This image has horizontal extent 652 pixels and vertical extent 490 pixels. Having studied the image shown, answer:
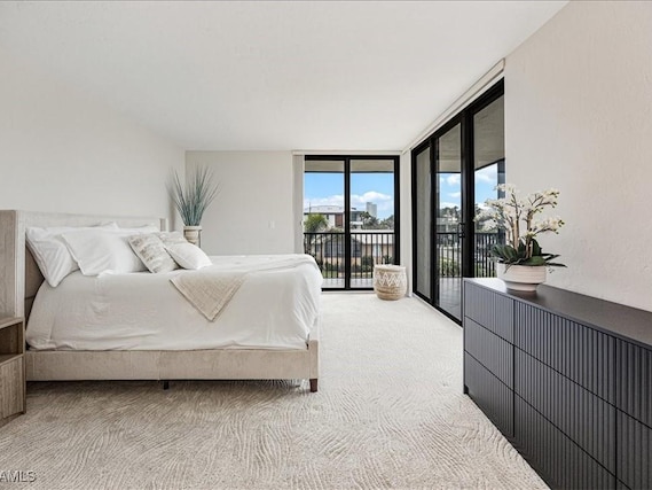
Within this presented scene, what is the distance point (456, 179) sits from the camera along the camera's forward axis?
4.06m

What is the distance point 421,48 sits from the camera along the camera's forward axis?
2538 mm

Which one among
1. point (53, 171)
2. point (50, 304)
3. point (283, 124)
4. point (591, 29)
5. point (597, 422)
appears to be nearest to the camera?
point (597, 422)

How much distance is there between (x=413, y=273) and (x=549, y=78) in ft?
12.2

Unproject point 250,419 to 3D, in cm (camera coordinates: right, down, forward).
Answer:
(-43, 98, 207)

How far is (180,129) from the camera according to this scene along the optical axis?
14.9ft

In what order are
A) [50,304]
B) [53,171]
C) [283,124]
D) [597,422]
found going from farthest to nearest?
1. [283,124]
2. [53,171]
3. [50,304]
4. [597,422]

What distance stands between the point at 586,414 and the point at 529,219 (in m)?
0.99

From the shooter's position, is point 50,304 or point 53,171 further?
point 53,171

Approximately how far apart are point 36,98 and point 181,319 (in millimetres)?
2032

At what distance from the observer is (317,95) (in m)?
3.44

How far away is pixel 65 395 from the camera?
236 cm

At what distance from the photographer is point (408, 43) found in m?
2.45

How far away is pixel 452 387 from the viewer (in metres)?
2.49

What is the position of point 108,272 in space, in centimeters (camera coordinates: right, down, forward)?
(-150, 19, 253)

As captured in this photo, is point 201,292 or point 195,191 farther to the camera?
point 195,191

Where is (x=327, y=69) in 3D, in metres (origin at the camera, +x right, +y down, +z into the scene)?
(0.01, -1.36, 2.86)

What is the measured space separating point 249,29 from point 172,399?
2355 mm

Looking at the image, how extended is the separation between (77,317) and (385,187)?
190 inches

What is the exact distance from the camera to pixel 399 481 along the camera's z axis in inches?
61.4

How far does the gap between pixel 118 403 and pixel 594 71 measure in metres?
3.23

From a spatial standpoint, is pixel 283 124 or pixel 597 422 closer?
pixel 597 422

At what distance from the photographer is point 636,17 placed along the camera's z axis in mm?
1646
